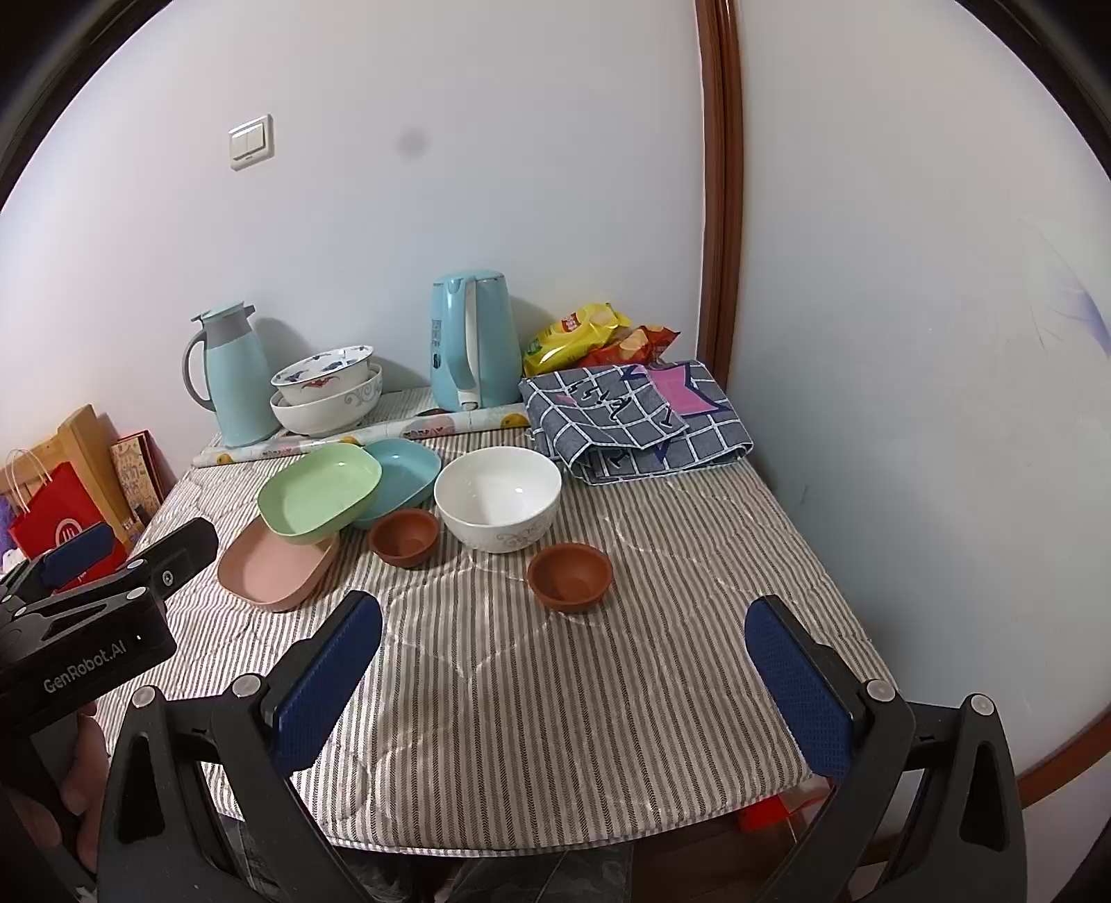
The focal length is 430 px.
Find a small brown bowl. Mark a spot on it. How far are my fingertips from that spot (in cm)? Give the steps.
Where the fingertips would meet: at (567, 590), depth ~ 12.9 cm
Small brown bowl: at (569, 575), depth ~ 37.1 cm
Forward = object depth - fingertip depth = 37.1 - 12.9 = 24.2 cm
Right of the fingertips ~ 0.3 cm
Down from the fingertips ~ 5.4 cm
Total distance = sqrt(forward**2 + right**2 + down**2) = sqrt(24.2**2 + 0.3**2 + 5.4**2) = 24.8 cm
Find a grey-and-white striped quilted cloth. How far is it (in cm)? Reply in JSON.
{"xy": [503, 722], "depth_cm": 27.0}
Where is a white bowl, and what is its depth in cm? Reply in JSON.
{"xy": [495, 496], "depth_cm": 44.3}
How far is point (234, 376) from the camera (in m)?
0.53
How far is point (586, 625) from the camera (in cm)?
33.9
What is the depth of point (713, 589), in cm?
36.5
